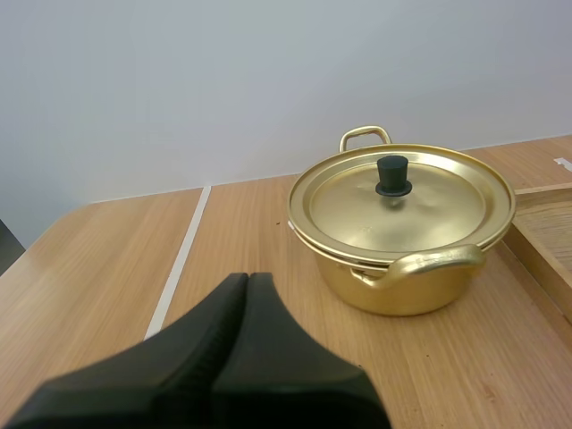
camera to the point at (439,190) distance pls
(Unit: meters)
0.27m
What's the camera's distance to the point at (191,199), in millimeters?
477mm
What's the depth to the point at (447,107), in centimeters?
44cm
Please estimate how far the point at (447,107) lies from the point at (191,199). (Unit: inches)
14in
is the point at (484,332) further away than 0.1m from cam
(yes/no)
yes
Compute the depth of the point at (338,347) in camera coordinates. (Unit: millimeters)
251mm
